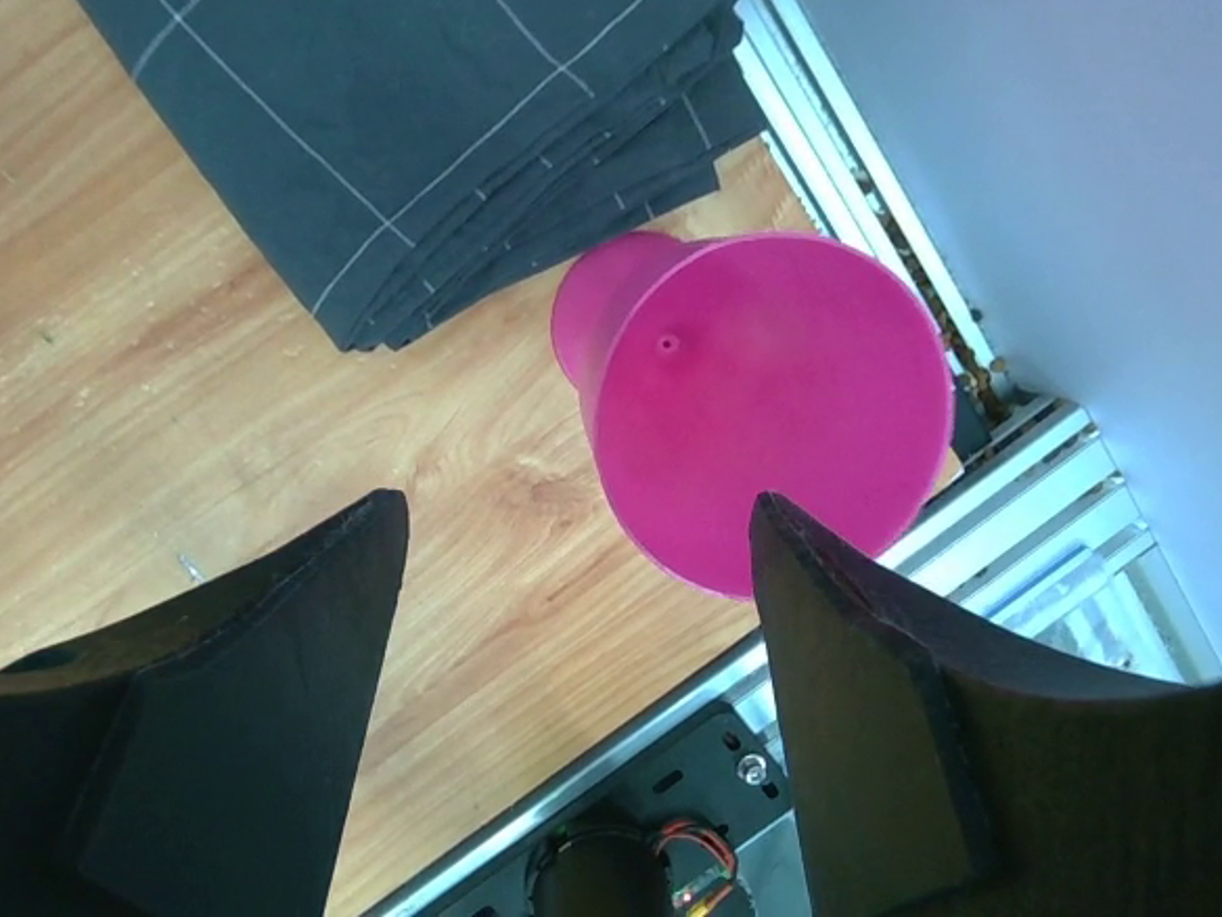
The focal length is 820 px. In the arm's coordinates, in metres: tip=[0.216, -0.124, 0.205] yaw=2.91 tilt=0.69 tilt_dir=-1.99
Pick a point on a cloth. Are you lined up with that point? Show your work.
Cloth: pixel (409, 101)
Spot straight below the gripper: (524, 367)
Gap right in the image ≈ -0.041 m
Gap up in the image ≈ 0.098 m
Image right, in the arm's axes = (cos(yaw), sin(yaw)) = (cos(2.91), sin(2.91)) = (-0.973, 0.230)
Image up, in the arm's axes = (-sin(yaw), cos(yaw)) = (-0.230, -0.973)
Move = gap right × image right + gap up × image up = -0.041 × (-0.973, 0.230) + 0.098 × (-0.230, -0.973) = (0.017, -0.105) m
Goal = tip + move = (0.216, -0.124) + (0.017, -0.105) = (0.233, -0.229) m
Distance to move = √(0.017² + (-0.105)²) = 0.106 m
Lined up (within 0.02 m)? 0.106 ≥ 0.02, so no
